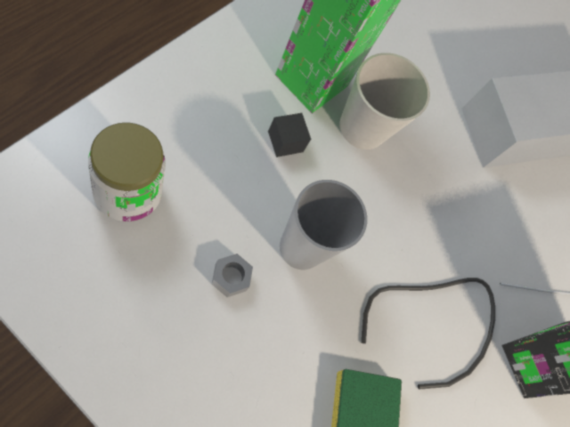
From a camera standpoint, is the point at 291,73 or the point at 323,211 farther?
the point at 291,73

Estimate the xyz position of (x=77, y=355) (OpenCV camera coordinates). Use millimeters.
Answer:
(-203, 139, 592)

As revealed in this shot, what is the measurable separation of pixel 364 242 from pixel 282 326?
14.2 centimetres

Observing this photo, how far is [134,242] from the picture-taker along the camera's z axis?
644mm

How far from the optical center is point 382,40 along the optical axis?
2.685 ft

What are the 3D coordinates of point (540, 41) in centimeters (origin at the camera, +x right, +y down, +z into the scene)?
(37.4, -25.3, 88.8)

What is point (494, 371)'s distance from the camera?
0.691m

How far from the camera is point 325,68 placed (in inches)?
26.56

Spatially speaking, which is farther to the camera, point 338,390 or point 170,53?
point 170,53

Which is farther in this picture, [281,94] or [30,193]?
[281,94]

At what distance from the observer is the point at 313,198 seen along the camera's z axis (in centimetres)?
62.5

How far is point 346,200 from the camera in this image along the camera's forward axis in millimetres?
614

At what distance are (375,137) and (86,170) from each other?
12.93 inches

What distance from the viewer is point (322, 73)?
683mm

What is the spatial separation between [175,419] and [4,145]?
107.7 cm

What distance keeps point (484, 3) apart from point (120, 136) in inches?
23.47

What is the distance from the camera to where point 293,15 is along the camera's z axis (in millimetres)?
797

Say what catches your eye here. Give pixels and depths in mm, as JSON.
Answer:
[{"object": "block", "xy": [289, 134], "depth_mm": 693}]
